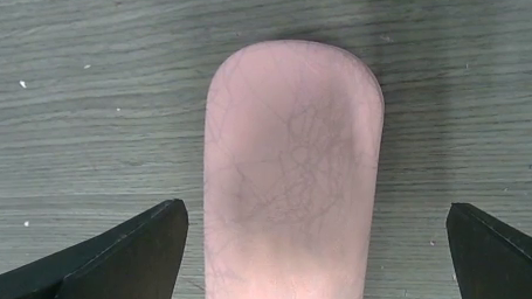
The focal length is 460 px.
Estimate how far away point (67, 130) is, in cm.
20.8
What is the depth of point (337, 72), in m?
0.146
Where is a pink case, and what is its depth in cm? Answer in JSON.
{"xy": [294, 282], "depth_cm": 16.0}
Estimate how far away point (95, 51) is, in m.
0.193
